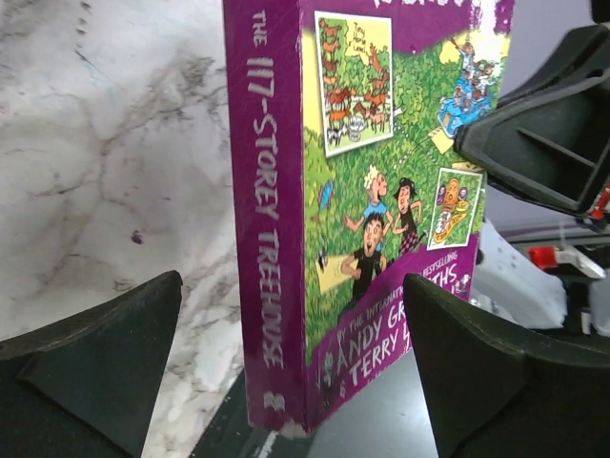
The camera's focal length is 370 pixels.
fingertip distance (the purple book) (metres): 0.07
